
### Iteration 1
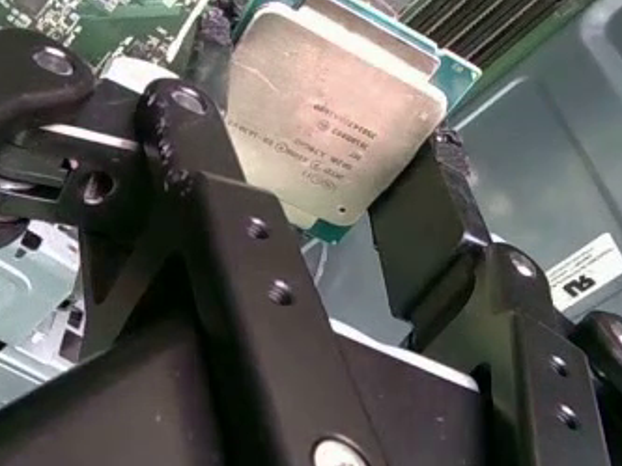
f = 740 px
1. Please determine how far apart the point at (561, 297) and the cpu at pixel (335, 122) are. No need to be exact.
Around 12 centimeters.
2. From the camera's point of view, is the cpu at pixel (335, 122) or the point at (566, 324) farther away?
The cpu at pixel (335, 122).
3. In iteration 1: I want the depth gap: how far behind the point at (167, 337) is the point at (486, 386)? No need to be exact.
Around 2 centimeters.

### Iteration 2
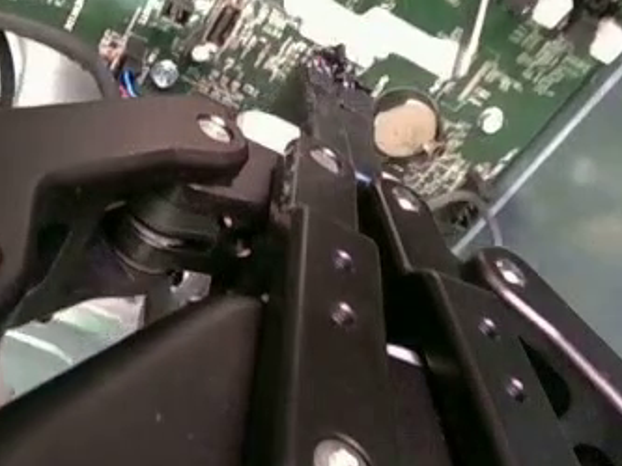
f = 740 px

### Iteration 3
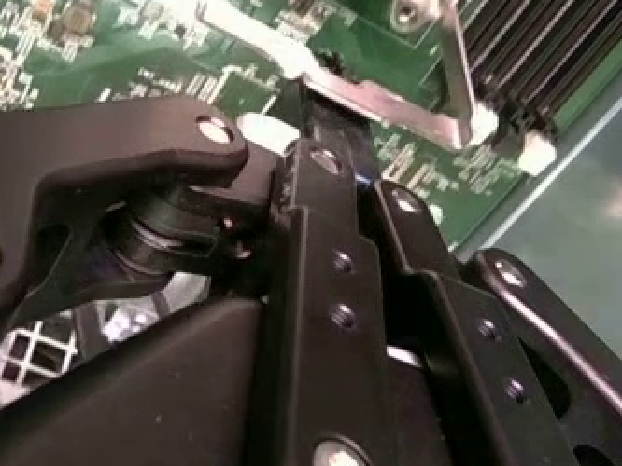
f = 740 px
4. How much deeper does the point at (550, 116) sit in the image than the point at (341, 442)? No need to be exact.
Around 14 centimeters.
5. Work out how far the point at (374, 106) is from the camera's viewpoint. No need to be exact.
Around 16 centimeters.
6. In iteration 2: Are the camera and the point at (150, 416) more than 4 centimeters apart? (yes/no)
Yes.

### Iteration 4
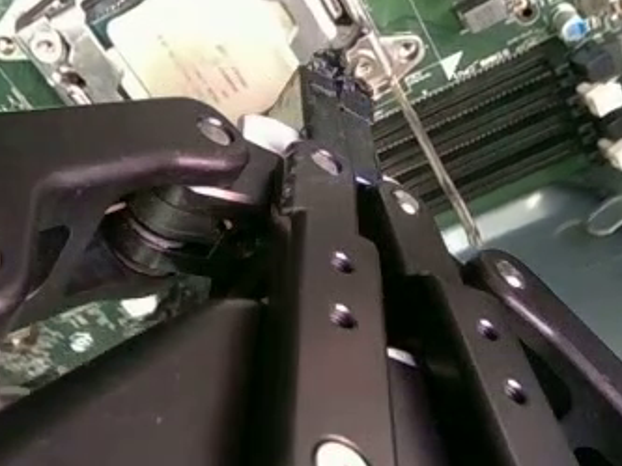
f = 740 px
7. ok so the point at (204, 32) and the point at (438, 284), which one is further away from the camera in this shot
The point at (204, 32).
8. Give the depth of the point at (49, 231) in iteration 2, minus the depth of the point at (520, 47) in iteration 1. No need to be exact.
-20 centimeters.

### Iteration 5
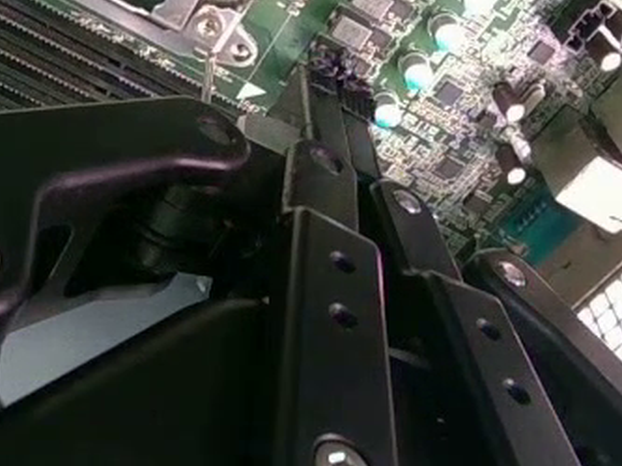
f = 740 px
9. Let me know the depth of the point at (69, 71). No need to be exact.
Around 21 centimeters.
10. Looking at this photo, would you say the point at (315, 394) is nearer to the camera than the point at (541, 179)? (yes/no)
Yes.

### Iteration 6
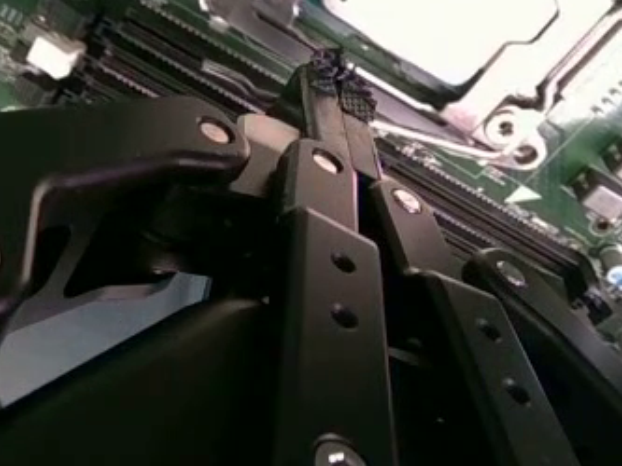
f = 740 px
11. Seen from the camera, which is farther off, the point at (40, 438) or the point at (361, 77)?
The point at (361, 77).
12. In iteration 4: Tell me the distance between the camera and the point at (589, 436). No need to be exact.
Around 11 centimeters.
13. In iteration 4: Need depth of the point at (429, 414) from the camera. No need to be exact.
Around 9 centimeters.
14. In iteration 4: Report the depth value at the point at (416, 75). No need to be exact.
Around 20 centimeters.
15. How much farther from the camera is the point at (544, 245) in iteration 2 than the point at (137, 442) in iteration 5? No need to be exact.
15 centimeters.
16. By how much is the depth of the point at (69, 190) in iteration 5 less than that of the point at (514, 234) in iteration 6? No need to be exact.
11 centimeters.
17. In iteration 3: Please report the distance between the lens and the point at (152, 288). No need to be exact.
Around 11 centimeters.
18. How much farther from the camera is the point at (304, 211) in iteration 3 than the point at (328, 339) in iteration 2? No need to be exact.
2 centimeters.
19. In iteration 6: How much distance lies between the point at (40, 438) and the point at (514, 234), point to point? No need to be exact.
Around 15 centimeters.
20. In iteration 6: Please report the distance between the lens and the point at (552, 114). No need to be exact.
Around 17 centimeters.
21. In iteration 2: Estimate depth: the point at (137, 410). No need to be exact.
Around 7 centimeters.
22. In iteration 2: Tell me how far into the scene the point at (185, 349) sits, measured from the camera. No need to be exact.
Around 8 centimeters.
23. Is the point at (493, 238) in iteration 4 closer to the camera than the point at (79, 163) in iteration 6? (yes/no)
No.
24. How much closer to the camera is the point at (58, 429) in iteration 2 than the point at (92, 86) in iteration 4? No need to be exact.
13 centimeters.
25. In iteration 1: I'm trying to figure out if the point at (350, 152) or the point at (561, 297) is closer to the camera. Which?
The point at (350, 152).
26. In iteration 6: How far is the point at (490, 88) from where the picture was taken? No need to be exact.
Around 16 centimeters.
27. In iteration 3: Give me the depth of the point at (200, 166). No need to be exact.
Around 11 centimeters.
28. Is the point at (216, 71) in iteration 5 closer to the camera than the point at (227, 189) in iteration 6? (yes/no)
No.
